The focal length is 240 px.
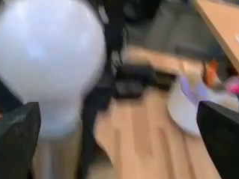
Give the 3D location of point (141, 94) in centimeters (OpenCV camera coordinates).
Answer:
(2.1, 0.5, 25.0)

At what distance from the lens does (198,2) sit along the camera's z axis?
3.896 ft

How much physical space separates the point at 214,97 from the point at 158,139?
0.504 ft

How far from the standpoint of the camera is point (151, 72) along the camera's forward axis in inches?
9.05

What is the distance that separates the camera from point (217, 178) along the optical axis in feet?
1.77

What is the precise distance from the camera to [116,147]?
0.53 meters

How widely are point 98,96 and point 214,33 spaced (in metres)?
0.91

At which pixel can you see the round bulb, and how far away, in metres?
(48, 45), 0.107 metres

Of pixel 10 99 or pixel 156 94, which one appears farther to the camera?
pixel 156 94

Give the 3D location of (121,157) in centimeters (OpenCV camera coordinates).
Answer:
(0.3, 14.0, 51.4)

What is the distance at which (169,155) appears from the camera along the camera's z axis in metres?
0.55

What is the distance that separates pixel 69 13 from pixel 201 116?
75 millimetres

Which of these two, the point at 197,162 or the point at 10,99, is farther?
the point at 197,162

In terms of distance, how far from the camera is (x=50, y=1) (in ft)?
0.37

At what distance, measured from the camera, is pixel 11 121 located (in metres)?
0.08

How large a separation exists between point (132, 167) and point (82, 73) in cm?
42.6

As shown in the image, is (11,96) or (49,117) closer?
(49,117)

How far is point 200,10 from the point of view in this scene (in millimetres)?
1148
